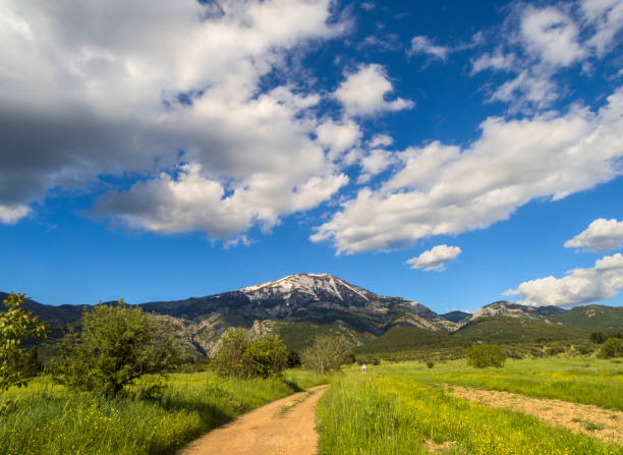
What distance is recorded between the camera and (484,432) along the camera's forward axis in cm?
1050

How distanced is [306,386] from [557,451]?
37.0 metres

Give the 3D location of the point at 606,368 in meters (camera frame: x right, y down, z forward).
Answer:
(39.07, 18.76, 42.62)

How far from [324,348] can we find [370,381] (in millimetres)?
38679

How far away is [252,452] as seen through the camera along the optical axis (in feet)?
33.1

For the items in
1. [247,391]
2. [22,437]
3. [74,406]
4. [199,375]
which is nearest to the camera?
[22,437]

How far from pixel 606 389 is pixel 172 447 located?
95.2ft

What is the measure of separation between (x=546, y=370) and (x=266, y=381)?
44506 mm

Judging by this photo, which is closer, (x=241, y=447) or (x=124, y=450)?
(x=124, y=450)

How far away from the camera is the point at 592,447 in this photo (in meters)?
9.20

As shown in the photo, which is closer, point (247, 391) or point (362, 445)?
point (362, 445)

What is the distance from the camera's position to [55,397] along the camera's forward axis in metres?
10.9

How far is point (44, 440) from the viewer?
7621mm

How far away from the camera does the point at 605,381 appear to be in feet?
93.4

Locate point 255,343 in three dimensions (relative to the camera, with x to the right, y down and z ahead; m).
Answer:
(-5.33, 10.95, 30.33)

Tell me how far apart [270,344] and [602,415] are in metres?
24.4

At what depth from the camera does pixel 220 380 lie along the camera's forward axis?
90.3 feet

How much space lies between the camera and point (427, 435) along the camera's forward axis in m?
11.1

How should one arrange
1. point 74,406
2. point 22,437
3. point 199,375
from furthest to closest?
point 199,375 > point 74,406 > point 22,437

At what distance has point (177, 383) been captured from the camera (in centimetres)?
2653

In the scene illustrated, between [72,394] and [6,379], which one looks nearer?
[6,379]

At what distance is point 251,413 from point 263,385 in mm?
8211

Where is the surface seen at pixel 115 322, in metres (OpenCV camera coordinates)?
(-7.51, 3.63, 12.32)
